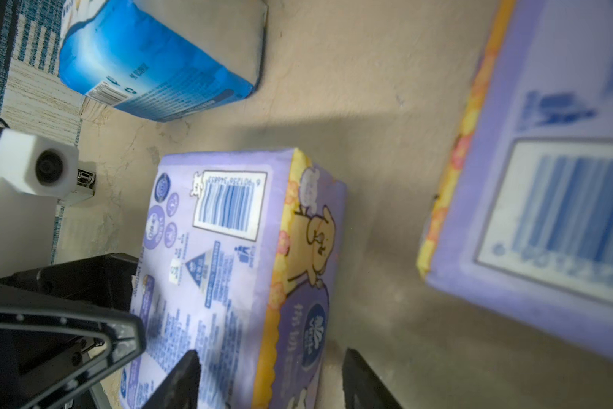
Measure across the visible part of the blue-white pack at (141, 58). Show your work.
Physical size ≈ 14.5 cm
Endpoints: (60, 58), (260, 58)
Apparent size = 260 - 60 = 200 px
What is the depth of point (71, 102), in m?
0.519
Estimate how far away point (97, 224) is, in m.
0.363
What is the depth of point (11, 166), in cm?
14.4
